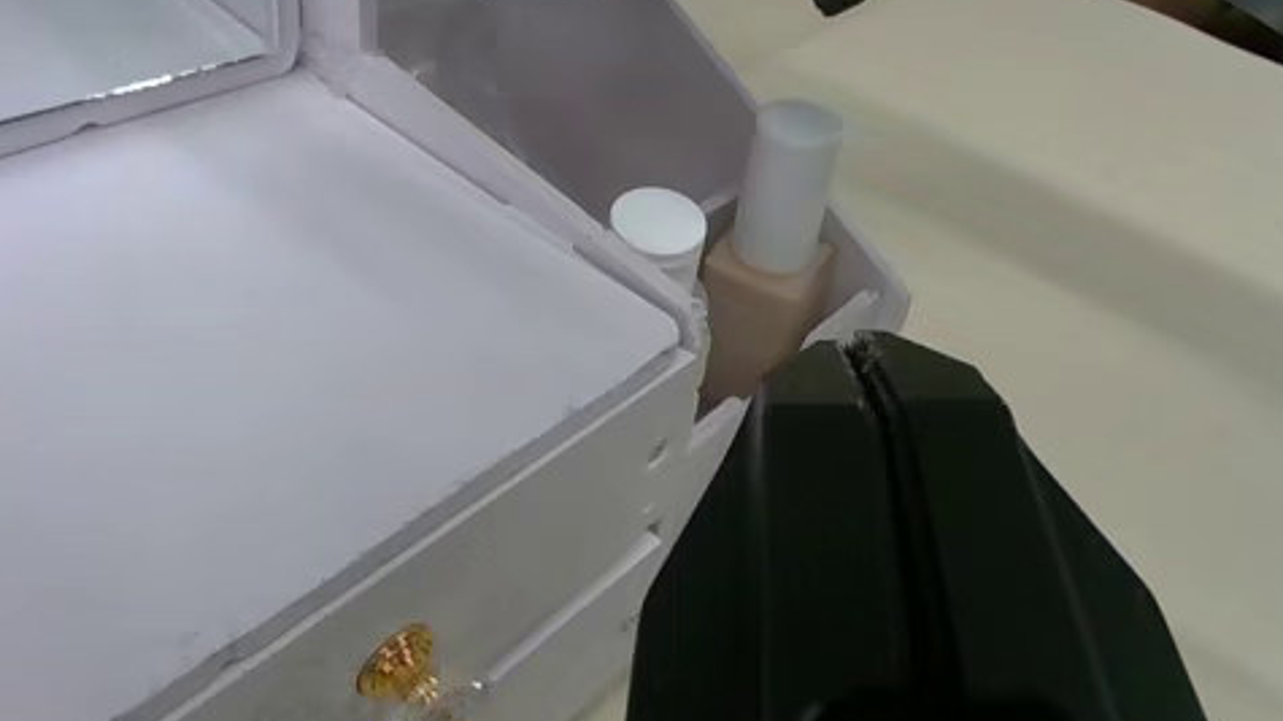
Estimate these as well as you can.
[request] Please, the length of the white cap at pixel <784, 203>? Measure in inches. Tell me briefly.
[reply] Around 2 in long.
